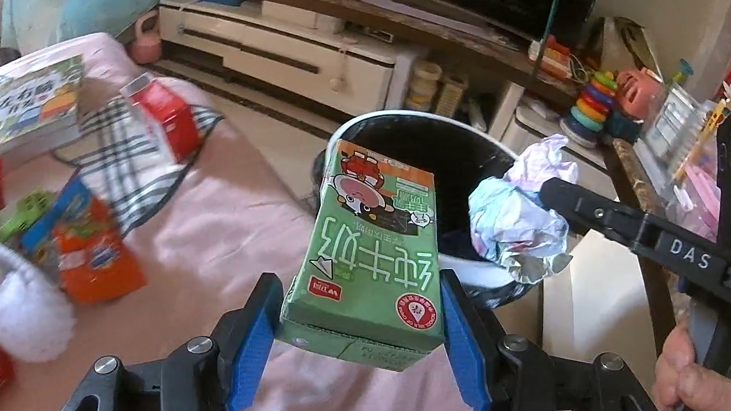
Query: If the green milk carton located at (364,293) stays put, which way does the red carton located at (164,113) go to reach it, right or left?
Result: right
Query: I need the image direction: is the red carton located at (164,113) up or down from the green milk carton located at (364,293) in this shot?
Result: up
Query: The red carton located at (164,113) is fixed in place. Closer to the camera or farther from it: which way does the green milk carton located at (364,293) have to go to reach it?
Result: farther
